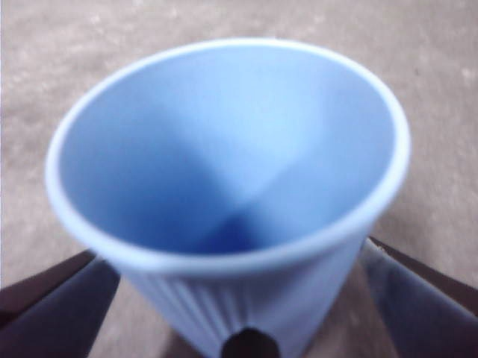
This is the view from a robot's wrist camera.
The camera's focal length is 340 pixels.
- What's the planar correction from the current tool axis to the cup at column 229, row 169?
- Left: 0.6 cm; up: 2.5 cm.
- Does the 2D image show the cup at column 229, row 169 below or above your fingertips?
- Above.
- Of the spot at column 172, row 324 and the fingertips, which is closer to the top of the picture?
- The fingertips.
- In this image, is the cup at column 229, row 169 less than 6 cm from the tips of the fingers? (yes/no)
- Yes.
